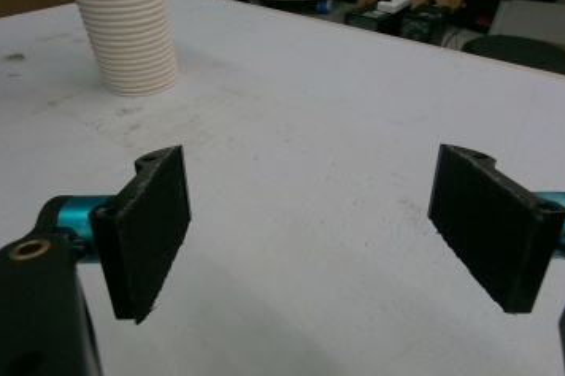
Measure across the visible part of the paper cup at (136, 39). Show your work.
True size ≈ 6.8 cm
Endpoints: (92, 48), (168, 34)
Apparent size = √((168 − 92)² + (48 − 34)²) = 77 px
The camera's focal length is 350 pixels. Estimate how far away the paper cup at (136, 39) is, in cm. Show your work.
Depth = focal length × true size ÷ apparent size = 350 × 6.8 ÷ 77 = 30.9 cm
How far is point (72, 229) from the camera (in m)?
0.081
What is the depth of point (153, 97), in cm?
32.3
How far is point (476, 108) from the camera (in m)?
0.313
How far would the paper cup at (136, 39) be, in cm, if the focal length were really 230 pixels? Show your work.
Depth = focal length × true size ÷ apparent size = 230 × 6.8 ÷ 77 = 20.3 cm
